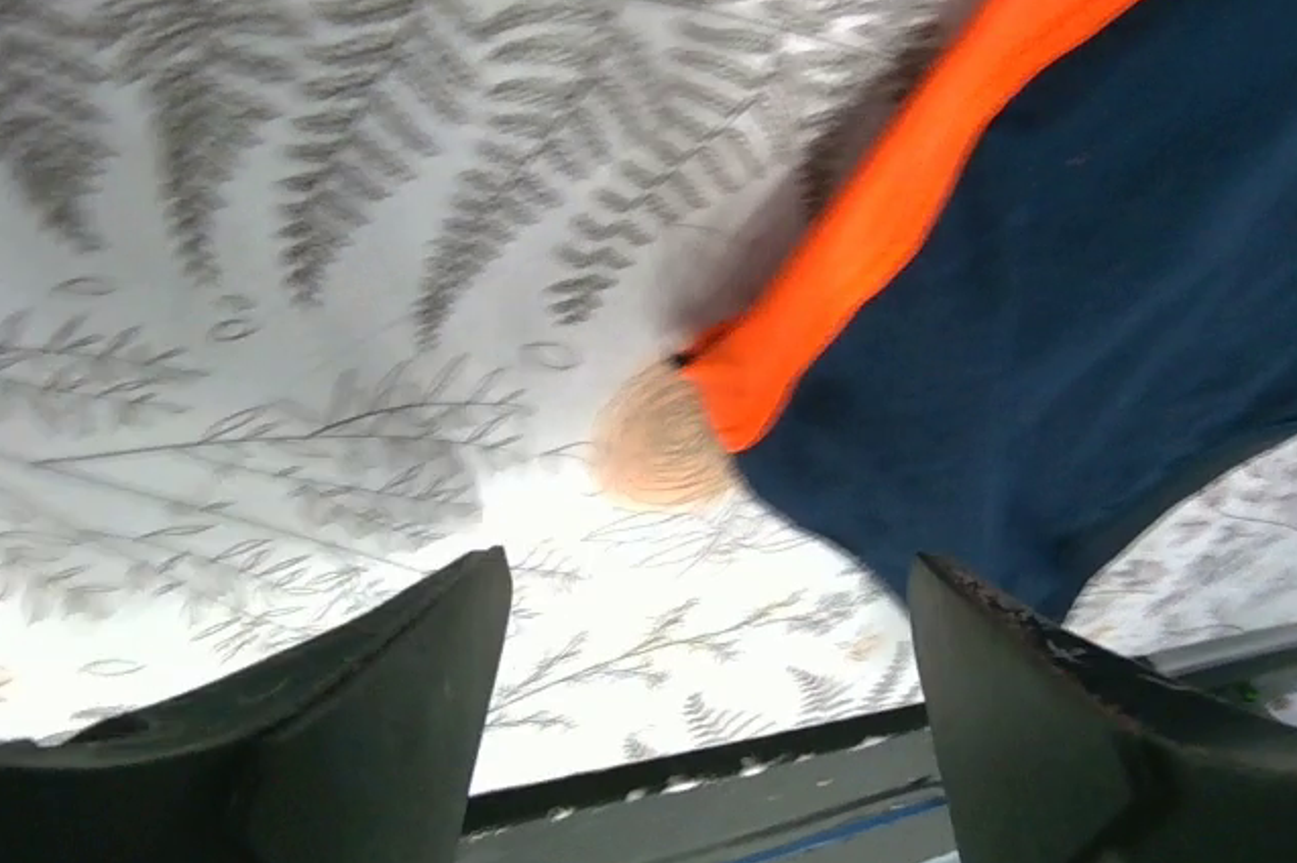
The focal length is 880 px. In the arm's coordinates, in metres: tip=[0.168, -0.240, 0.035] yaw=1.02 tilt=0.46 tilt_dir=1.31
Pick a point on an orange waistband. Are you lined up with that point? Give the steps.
Orange waistband: at (827, 273)
Spot straight below the gripper: (641, 459)
Gap right in the image ≈ 0.034 m
Gap up in the image ≈ 0.036 m
Image right, in the arm's axes = (cos(yaw), sin(yaw)) = (cos(1.02), sin(1.02)) = (0.523, 0.852)
Image up, in the arm's axes = (-sin(yaw), cos(yaw)) = (-0.852, 0.523)
Move = gap right × image right + gap up × image up = 0.034 × (0.523, 0.852) + 0.036 × (-0.852, 0.523) = (-0.013, 0.048) m
Goal = tip + move = (0.168, -0.240) + (-0.013, 0.048) = (0.155, -0.192) m
Distance to move = √((-0.013)² + 0.048²) = 0.050 m
Lined up (within 0.02 m)? 0.050 ≥ 0.02, so no
